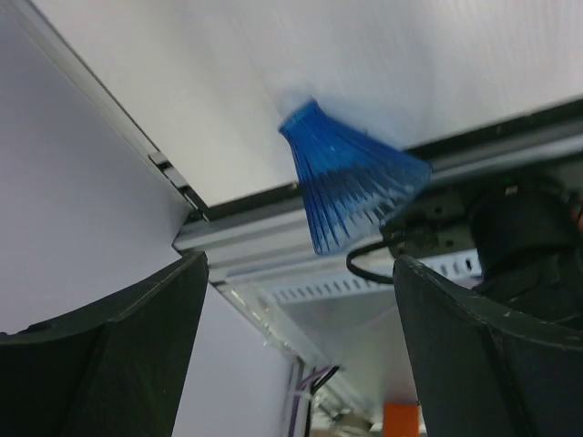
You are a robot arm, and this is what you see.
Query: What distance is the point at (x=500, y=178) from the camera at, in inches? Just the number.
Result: 9.9
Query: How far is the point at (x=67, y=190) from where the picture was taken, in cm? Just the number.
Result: 28.9
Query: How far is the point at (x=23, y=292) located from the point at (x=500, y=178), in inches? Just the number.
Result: 13.6
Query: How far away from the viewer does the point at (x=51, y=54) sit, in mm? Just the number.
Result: 261
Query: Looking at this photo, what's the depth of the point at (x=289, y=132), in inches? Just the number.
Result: 9.1
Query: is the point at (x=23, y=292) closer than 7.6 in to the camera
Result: No
